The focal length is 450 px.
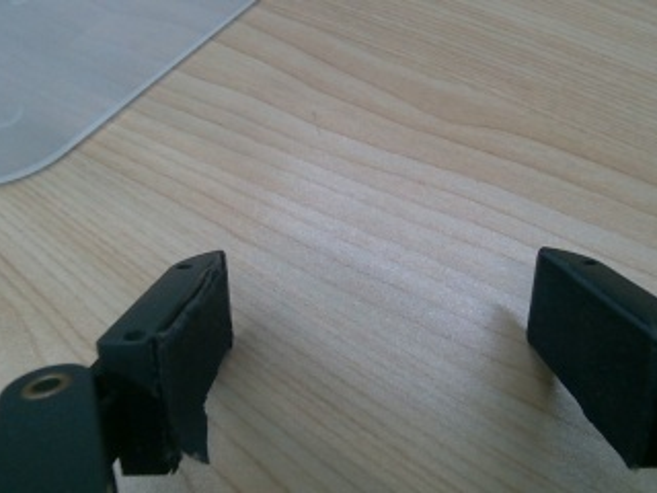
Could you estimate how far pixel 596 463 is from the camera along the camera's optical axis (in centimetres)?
9.3

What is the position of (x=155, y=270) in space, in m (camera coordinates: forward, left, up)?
(0.120, 0.046, -0.006)

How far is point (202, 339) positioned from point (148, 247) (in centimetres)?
5.6

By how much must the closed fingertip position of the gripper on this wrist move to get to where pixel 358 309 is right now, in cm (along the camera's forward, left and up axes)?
(0.0, 0.5, -0.9)

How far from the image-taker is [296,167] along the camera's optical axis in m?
0.13

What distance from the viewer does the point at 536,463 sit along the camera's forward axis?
94 millimetres

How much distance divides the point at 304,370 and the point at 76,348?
0.184 feet

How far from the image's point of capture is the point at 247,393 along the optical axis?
103 mm

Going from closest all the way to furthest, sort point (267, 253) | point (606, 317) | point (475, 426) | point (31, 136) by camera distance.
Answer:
point (606, 317), point (475, 426), point (267, 253), point (31, 136)

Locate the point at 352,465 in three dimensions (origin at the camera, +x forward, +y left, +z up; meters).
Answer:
(0.095, -0.005, -0.047)

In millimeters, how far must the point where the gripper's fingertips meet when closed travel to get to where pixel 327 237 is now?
19

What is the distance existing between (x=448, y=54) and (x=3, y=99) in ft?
0.50

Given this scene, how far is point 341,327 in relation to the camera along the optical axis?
11.0 cm

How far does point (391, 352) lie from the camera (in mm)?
106

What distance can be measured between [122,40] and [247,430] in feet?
0.47

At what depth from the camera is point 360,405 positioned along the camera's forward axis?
0.10m

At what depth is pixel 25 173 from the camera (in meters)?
0.14

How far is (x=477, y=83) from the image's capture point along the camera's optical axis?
0.15m

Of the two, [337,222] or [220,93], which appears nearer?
[337,222]

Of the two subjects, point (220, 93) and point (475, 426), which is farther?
point (220, 93)

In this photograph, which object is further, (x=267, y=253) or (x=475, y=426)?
(x=267, y=253)

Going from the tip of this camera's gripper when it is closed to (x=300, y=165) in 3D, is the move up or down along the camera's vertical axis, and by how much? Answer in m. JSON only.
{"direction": "up", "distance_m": 0.031}

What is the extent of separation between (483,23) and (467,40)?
1.2cm

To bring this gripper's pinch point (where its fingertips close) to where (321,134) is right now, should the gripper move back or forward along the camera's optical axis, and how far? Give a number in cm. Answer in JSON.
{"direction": "forward", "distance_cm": 2.8}

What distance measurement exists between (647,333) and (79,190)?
5.58 inches

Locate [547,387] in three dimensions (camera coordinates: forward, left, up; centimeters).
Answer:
(10.1, -5.0, -3.2)

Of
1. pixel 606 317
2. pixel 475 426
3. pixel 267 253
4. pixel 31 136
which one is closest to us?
pixel 606 317
